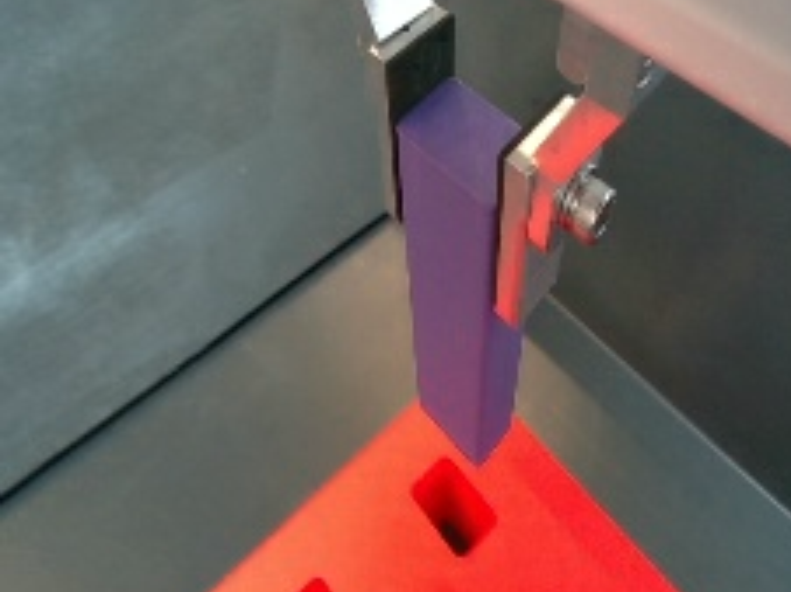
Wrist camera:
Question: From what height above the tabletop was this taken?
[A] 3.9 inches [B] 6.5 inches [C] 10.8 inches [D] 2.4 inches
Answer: [C]

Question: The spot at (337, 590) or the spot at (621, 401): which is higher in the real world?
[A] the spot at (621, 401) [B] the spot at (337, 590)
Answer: [B]

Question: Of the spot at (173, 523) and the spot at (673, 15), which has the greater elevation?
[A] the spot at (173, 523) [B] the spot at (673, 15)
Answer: [B]

